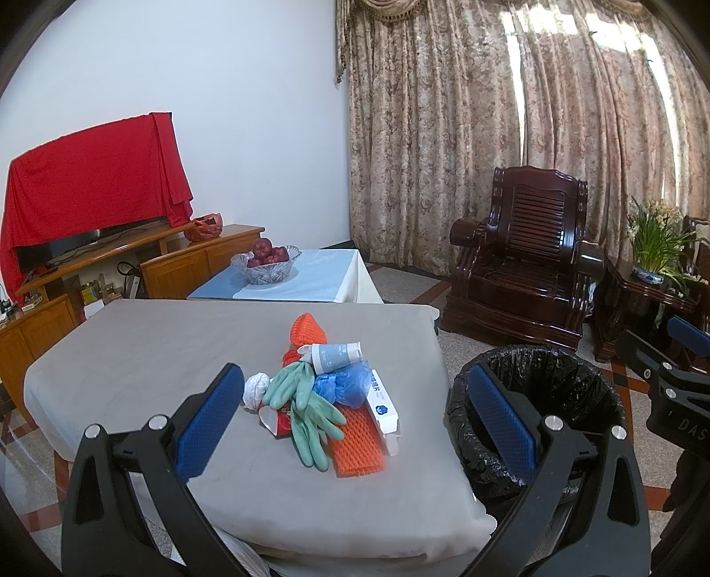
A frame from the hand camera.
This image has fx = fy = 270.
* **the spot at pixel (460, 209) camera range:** 78.7 in
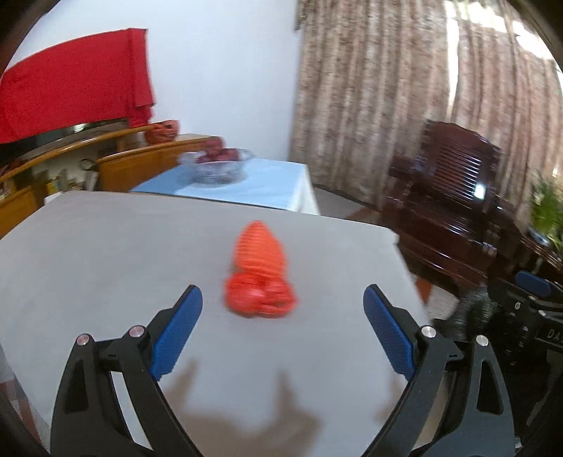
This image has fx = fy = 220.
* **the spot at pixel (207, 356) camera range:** 7.9 in
